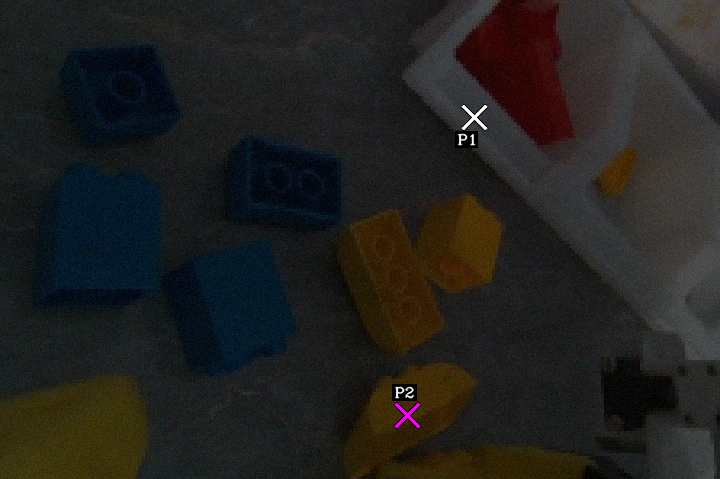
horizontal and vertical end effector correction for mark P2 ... left by 0.9 centimetres / down by 12.0 centimetres
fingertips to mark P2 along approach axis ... 10.8 centimetres
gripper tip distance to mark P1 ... 25.9 centimetres
